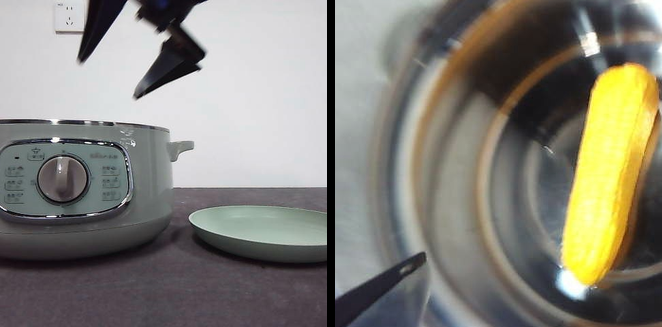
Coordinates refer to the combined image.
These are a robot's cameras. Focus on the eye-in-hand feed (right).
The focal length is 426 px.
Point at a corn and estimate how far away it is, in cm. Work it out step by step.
Position in the image: (610, 174)
Opposite edges: (589, 286), (634, 64)
Span in pixels = sqrt((634 - 589)^2 + (286 - 64)^2) = 227 px
Physical span ≈ 13.1 cm
Depth = focal length * physical span / span in pixels = 426 * 13.1 / 227 = 24.6 cm
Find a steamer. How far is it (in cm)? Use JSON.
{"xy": [434, 192], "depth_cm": 24.1}
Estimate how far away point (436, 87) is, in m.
0.23
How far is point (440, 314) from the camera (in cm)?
19.9
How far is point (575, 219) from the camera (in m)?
0.24
